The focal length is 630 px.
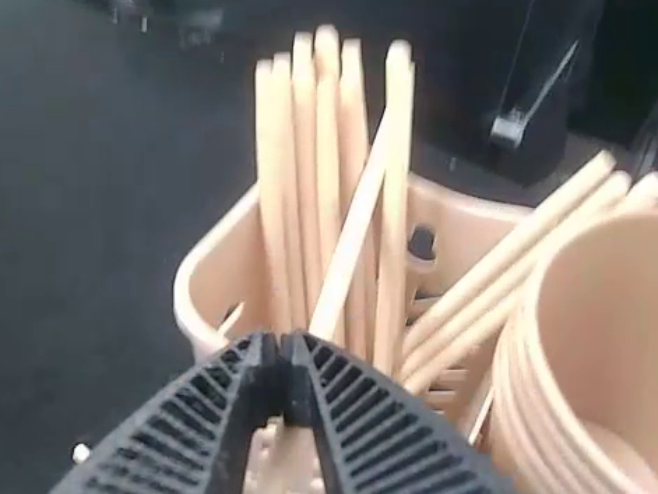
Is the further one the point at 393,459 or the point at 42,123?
the point at 42,123

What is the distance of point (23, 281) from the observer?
1.027ft

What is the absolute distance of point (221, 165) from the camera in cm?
38.1

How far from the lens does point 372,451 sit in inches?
3.70

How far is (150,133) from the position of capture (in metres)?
0.388

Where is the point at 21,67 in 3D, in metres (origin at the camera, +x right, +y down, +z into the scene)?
(-0.198, -0.116, 0.410)

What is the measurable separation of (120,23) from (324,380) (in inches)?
16.24

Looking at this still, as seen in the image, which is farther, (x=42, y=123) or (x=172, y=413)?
(x=42, y=123)

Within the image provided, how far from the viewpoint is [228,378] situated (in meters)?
0.111

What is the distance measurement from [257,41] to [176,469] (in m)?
0.416

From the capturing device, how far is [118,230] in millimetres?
340

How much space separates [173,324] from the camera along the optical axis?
309 millimetres

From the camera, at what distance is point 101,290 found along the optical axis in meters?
0.315

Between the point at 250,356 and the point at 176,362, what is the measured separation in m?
0.193

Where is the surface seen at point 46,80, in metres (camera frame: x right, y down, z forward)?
(-0.180, -0.107, 0.406)

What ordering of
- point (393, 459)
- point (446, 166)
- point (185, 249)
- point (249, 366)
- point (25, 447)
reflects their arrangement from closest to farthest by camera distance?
point (393, 459)
point (249, 366)
point (25, 447)
point (185, 249)
point (446, 166)
